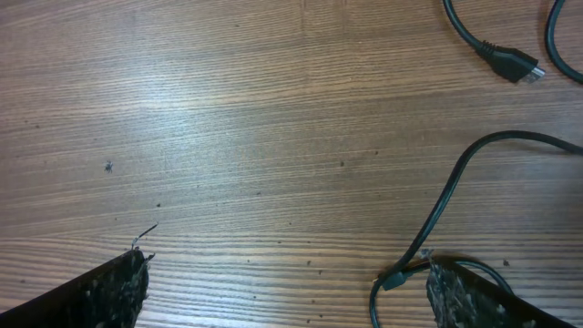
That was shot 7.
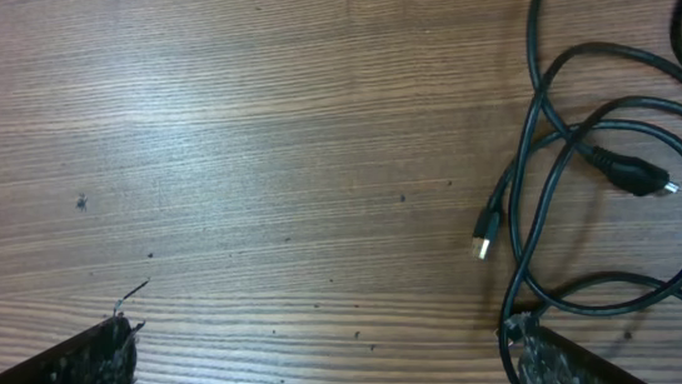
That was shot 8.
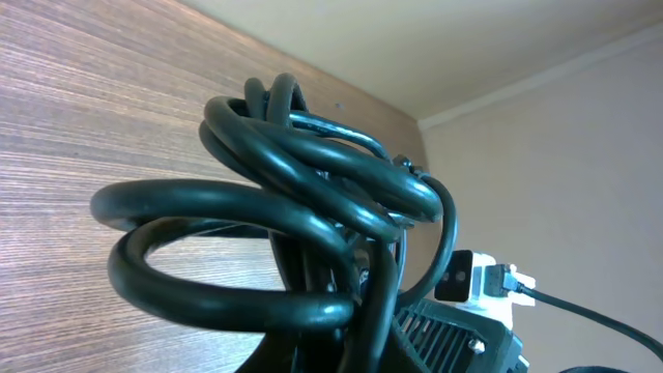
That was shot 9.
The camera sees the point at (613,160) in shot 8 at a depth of 24.6 centimetres.
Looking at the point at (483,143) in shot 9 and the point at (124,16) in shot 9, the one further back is the point at (483,143) in shot 9.
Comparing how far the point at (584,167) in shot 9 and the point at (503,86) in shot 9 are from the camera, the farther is the point at (503,86) in shot 9.
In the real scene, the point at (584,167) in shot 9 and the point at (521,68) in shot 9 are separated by 25.1 centimetres, point to point.
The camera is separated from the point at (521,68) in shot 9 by 74.5 centimetres.
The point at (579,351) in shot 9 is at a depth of 66.0 centimetres.
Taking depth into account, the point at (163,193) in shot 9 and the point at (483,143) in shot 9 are 86.5 centimetres apart.
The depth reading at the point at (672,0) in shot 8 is 24.5 centimetres.
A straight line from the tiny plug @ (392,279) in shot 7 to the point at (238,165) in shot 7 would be 17.8 centimetres long.
